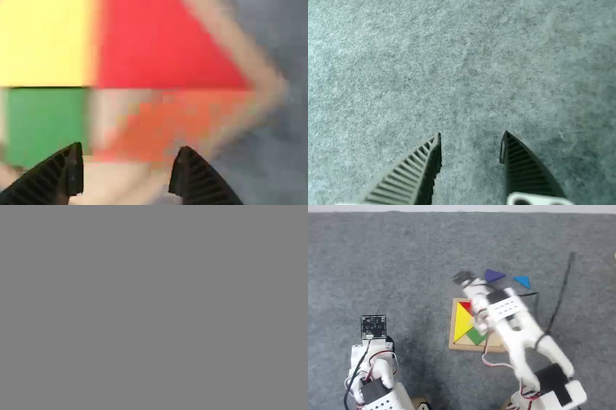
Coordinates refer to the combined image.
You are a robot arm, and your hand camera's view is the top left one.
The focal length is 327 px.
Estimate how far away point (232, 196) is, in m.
0.10
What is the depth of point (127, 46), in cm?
13.4
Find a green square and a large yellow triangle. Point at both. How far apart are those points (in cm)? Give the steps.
Green square: pixel (43, 125), depth: about 14.3 cm
Large yellow triangle: pixel (31, 38), depth: about 13.2 cm
Offset across the image: about 3.6 cm
Depth offset = 14.3 - 13.2 = 1.1 cm
Straight-line distance = sqrt(offset across the image^2 + depth offset^2) = sqrt(3.6^2 + 1.1^2) = 3.8 cm
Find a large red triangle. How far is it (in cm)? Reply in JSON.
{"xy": [156, 38], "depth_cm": 13.3}
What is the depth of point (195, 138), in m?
0.15
